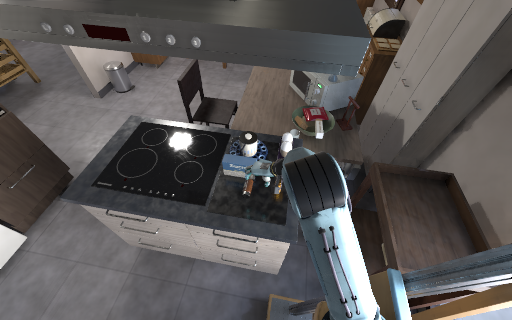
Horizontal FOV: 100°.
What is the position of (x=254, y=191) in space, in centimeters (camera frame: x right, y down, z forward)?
(-0.8, 16.1, 111.7)

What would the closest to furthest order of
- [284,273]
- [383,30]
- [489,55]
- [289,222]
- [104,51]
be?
[289,222]
[489,55]
[284,273]
[383,30]
[104,51]

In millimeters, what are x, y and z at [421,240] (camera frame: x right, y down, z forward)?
(793, 386, 1045)

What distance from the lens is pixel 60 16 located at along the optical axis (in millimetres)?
412

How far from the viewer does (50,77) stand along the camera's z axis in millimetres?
3430

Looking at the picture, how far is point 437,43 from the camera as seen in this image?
1.46m

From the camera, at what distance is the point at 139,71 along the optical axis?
360.6 centimetres

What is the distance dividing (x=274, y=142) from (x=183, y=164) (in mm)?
550

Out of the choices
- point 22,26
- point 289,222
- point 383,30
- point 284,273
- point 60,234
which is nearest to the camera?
point 22,26

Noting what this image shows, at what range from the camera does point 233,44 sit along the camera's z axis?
39.5 centimetres

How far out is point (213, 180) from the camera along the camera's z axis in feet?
3.78

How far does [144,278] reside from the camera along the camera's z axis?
1.67 metres

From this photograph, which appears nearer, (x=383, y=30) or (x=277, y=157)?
(x=277, y=157)

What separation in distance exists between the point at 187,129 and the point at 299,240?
4.251 ft

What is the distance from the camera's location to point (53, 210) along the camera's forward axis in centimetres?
200.3

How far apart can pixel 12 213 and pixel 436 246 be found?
9.242ft

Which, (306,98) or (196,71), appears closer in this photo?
(306,98)

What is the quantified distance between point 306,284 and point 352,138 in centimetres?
115.1

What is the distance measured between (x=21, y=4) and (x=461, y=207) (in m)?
1.76

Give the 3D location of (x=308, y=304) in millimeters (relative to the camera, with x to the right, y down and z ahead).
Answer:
(280, 772, 1165)

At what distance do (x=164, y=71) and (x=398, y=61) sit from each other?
130.32 inches

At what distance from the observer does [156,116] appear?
288.4cm
